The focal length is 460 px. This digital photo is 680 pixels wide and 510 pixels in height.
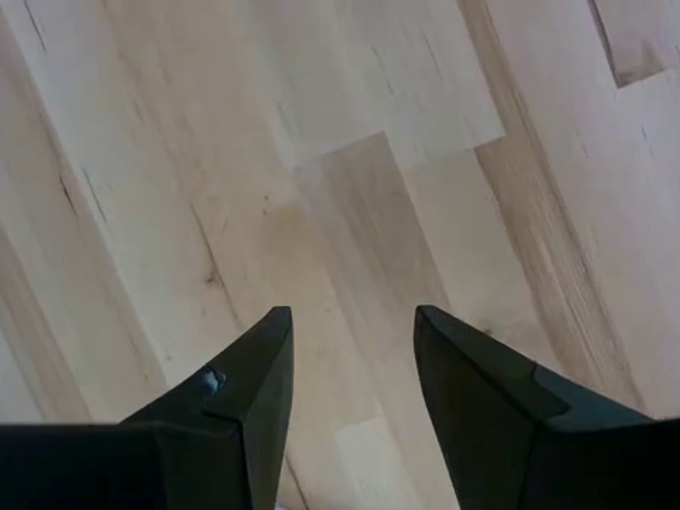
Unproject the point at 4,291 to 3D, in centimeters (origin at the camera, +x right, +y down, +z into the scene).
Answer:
(-16.0, 1.7, 21.3)

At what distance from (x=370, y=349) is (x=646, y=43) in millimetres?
159

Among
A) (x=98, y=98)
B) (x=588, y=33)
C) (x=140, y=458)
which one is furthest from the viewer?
(x=98, y=98)

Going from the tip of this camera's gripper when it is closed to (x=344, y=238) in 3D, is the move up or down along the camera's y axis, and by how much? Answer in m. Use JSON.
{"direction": "up", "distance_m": 0.025}

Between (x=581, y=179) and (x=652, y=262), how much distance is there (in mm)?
44

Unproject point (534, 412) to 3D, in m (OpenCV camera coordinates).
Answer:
(0.026, 0.021, 0.062)

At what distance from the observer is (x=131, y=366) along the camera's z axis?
21.4 centimetres

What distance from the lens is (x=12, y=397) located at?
22.2 cm

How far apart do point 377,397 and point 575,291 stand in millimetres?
94

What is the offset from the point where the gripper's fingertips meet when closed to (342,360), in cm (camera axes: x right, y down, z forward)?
(-0.6, 2.8, 9.4)

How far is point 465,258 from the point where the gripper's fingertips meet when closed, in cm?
9.6

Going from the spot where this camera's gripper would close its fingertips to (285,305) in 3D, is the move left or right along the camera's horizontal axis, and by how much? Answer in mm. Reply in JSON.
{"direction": "left", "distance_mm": 30}

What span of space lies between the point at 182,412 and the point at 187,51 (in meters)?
0.173

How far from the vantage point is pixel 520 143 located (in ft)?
0.603

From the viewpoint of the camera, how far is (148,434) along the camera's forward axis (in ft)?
0.113

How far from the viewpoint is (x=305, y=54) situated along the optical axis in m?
0.186

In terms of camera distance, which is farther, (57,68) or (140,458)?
(57,68)

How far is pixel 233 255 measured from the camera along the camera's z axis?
201 mm

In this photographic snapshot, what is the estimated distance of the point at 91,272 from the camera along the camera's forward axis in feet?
0.683

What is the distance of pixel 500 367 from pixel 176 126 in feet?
0.558

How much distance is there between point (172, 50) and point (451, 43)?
11.4 cm

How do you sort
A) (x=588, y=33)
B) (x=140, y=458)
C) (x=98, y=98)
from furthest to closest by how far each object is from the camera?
1. (x=98, y=98)
2. (x=588, y=33)
3. (x=140, y=458)

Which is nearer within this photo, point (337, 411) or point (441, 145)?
point (441, 145)

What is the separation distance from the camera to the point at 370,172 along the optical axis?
19.1 centimetres

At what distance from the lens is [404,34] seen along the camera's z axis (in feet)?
0.596

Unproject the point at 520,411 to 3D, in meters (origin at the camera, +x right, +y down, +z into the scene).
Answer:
(0.025, 0.021, 0.064)
